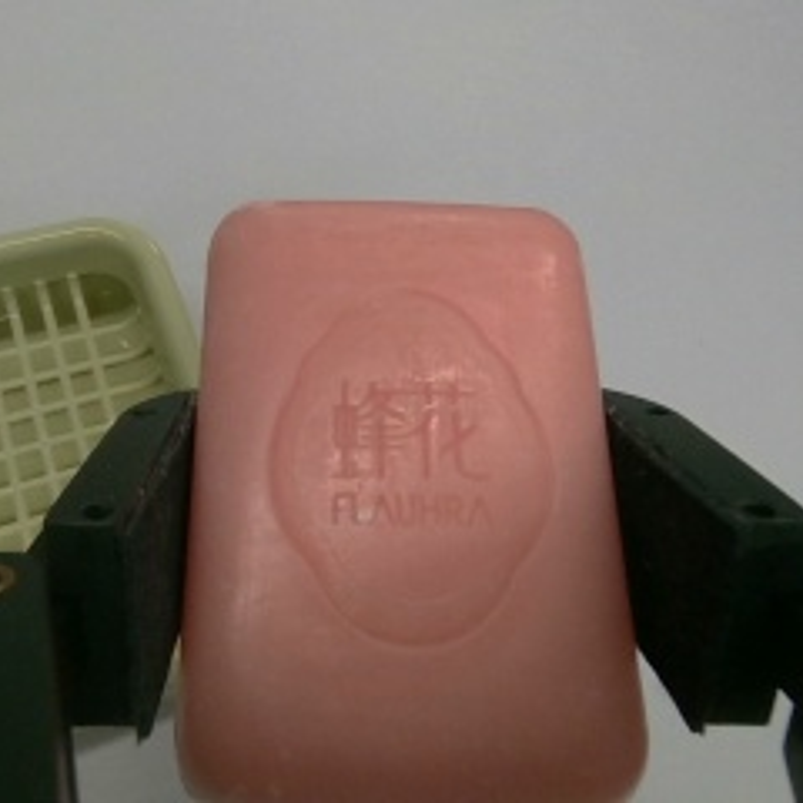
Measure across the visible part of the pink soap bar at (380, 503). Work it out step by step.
True span ~ 4.8 cm
Endpoints: (195, 503), (610, 503)
Span in the image = 610 - 195 = 415 px
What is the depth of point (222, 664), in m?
0.075
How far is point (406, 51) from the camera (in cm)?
29.5
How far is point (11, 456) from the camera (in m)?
0.181
